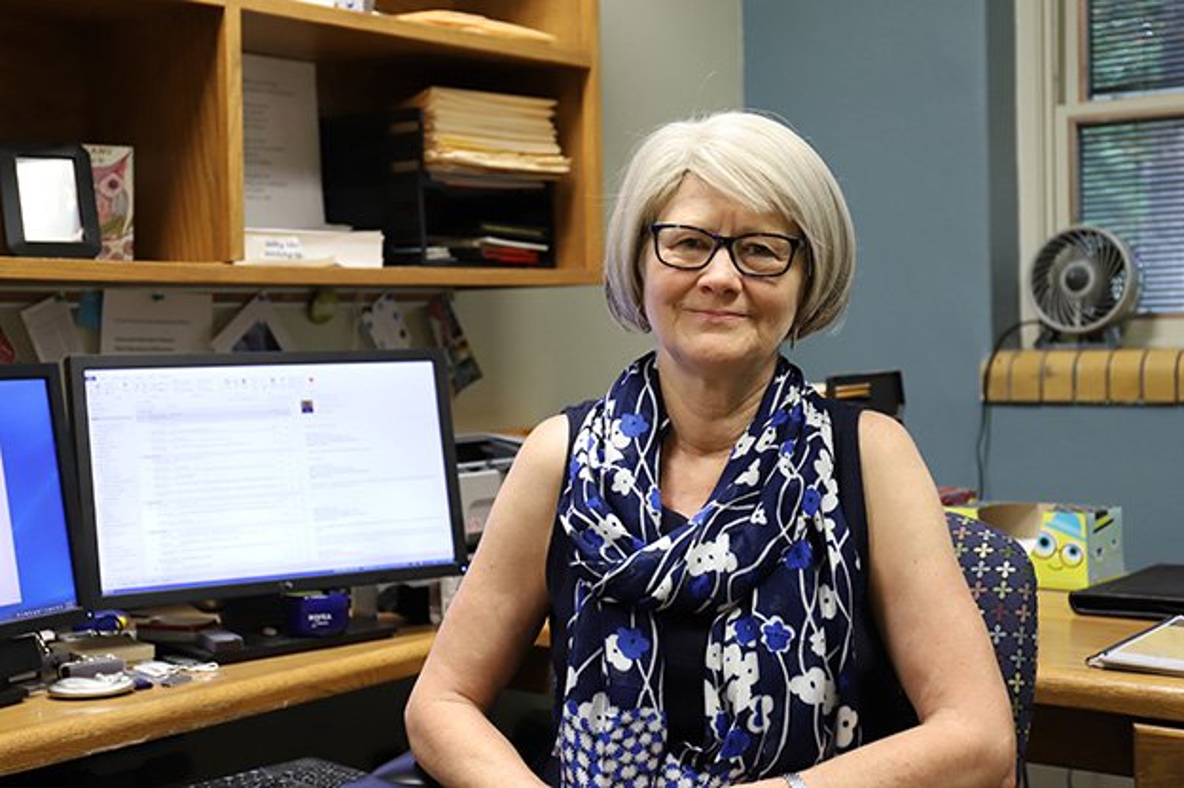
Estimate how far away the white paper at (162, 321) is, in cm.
256.8
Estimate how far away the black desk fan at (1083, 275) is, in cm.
334.2
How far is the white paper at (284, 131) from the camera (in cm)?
267.0
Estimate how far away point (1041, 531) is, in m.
2.59
